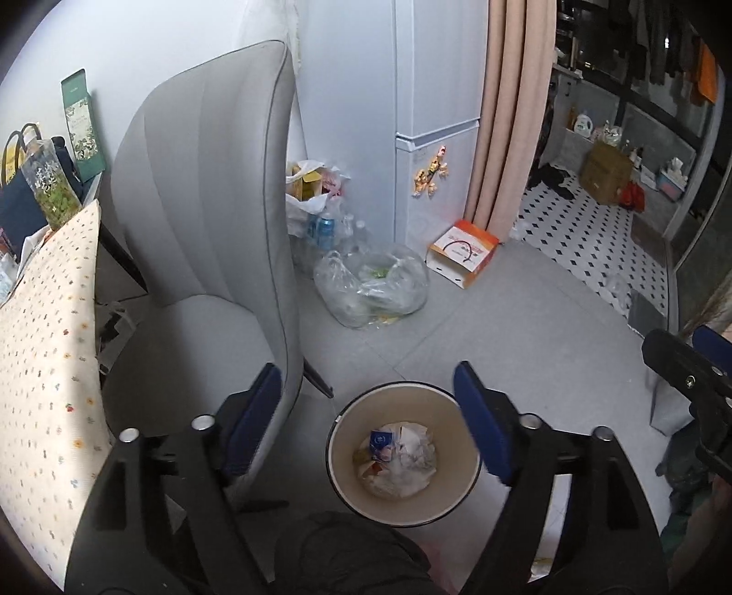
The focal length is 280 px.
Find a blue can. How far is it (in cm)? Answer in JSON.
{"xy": [326, 226], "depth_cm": 88.1}
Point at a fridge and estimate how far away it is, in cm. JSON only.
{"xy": [390, 77], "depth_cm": 56.8}
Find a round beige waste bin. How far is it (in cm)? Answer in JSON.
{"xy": [428, 405], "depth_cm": 47.7}
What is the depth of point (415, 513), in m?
0.361
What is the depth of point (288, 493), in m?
0.640
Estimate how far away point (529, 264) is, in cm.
115.1
